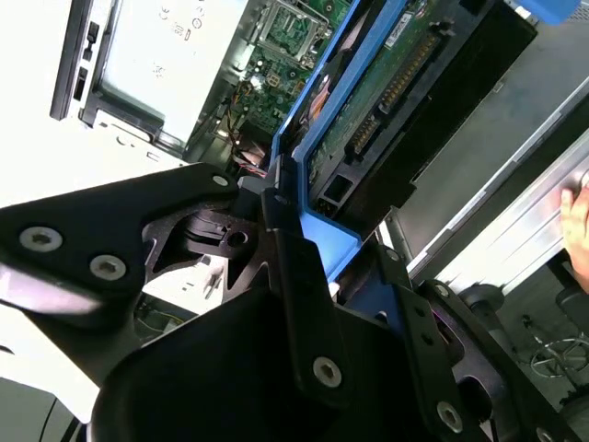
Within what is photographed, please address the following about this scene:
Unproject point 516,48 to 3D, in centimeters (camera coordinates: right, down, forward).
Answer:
(6.1, -4.7, 9.8)

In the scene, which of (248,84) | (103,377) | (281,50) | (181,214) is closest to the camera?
(103,377)

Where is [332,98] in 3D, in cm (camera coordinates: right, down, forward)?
(1.6, -5.0, 14.9)

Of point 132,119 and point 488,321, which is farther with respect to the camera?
point 488,321

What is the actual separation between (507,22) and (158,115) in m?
0.257

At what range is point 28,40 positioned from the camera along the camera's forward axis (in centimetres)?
25.2

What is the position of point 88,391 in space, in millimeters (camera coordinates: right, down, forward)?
(-35, 30, 63)

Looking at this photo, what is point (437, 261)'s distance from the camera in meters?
0.337

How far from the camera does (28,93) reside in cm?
27.5

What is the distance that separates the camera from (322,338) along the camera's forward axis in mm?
72

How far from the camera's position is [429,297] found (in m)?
0.120

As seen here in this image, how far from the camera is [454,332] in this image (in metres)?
0.110

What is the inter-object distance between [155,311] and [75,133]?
1.638 m

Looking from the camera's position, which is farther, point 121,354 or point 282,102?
point 282,102

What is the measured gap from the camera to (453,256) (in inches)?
13.08

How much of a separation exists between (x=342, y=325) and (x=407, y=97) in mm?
70

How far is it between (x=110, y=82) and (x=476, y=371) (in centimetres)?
29.9

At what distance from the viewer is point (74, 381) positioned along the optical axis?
2.53 inches

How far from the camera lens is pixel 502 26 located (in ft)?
0.316

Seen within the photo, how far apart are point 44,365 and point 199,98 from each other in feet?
0.814

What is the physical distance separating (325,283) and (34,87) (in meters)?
0.297

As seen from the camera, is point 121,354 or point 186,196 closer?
point 121,354

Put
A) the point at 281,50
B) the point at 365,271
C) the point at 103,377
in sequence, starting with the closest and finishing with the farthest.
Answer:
the point at 103,377 < the point at 365,271 < the point at 281,50
